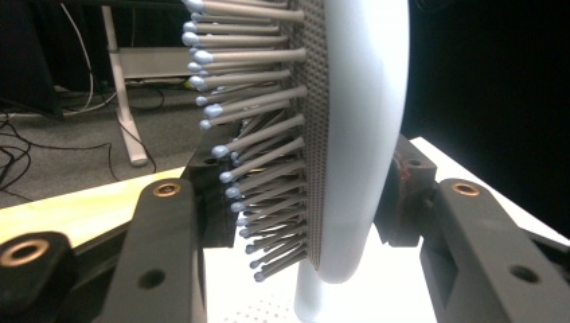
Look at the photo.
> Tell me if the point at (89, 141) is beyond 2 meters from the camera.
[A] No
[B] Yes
A
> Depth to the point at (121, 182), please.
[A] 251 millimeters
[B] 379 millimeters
B
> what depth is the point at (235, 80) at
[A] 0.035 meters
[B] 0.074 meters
B
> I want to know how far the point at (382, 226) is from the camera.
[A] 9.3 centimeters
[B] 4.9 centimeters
A
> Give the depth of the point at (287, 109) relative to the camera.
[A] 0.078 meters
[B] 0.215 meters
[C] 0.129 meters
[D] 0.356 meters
A
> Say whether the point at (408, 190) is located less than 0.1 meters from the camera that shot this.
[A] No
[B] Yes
B
